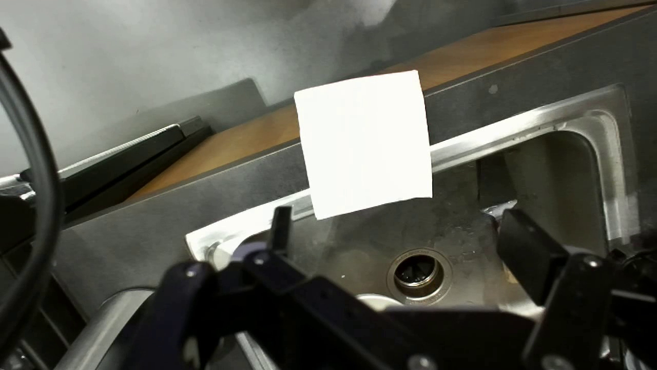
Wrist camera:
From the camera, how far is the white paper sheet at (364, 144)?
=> 0.430m
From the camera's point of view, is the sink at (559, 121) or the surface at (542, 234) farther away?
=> the sink at (559, 121)
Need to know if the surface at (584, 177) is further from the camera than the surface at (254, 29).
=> no
